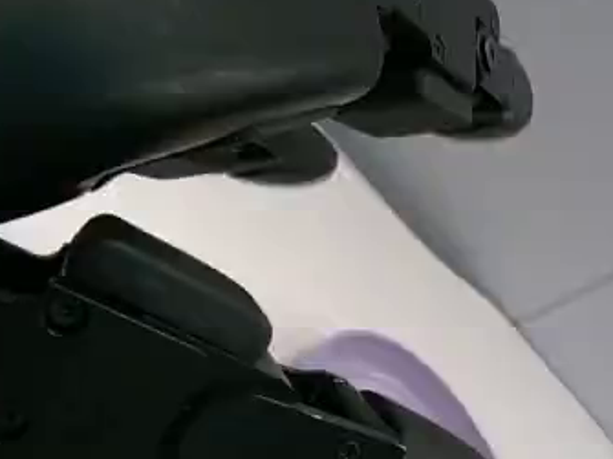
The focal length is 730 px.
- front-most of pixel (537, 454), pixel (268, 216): pixel (268, 216)
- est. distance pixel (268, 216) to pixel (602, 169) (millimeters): 267
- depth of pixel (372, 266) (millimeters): 470
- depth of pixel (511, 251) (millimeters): 570
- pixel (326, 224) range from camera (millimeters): 455
